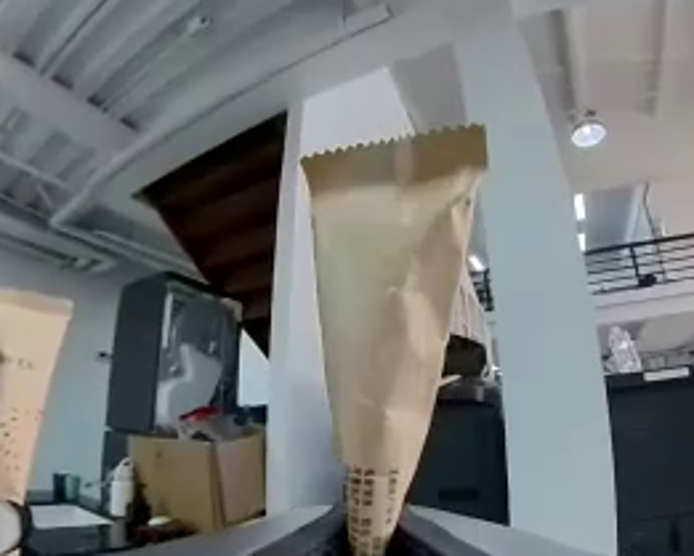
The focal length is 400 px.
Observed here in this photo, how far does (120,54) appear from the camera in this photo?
1.719 m

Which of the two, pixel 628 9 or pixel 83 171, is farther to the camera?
pixel 628 9

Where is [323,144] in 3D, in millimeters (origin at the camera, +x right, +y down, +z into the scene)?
(-115, -622, 1844)

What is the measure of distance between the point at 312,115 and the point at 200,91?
58.9 centimetres

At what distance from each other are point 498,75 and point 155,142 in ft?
5.766

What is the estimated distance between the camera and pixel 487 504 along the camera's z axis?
1003 mm

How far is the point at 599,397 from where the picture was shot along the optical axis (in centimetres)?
66.9

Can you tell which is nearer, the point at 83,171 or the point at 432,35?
the point at 432,35

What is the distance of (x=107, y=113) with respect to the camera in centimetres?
208.4

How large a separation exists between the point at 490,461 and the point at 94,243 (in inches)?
121.96

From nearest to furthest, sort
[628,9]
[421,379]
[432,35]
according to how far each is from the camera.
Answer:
[421,379]
[432,35]
[628,9]

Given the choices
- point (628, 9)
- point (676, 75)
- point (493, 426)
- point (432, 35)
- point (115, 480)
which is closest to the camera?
point (493, 426)

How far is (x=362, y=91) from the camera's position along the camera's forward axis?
239.9 cm

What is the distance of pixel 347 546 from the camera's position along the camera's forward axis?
80 millimetres

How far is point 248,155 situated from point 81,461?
2.894m

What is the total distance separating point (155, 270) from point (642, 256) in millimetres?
6202

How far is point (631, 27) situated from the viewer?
399.9 cm

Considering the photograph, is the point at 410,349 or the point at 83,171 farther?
the point at 83,171

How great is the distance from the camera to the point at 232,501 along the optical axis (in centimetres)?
116.1

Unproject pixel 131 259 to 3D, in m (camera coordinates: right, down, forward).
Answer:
(-1.758, -0.165, 3.102)

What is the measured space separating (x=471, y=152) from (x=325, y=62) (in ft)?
5.656

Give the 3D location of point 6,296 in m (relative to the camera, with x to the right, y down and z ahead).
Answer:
(-0.178, 0.007, 0.178)

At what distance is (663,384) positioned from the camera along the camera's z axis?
35.45 inches
